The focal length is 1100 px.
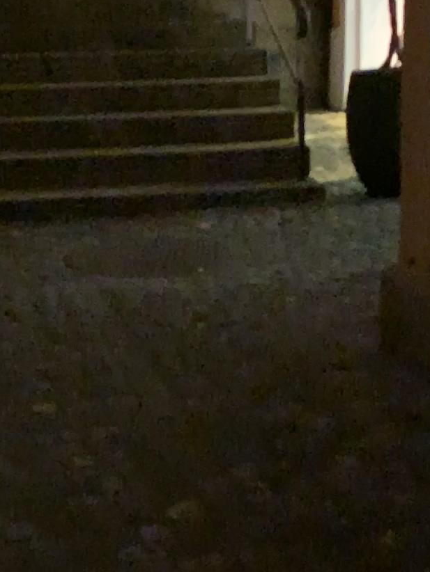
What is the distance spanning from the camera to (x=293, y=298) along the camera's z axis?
13.3ft

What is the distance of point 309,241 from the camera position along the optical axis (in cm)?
485

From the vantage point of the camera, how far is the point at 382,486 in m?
2.73

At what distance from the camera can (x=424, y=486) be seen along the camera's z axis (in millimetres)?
2726

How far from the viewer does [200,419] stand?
122 inches

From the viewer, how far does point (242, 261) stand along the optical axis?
4.55 meters

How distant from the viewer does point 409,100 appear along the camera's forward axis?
3.43 m

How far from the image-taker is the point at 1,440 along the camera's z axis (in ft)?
9.66

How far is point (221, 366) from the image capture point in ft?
11.3
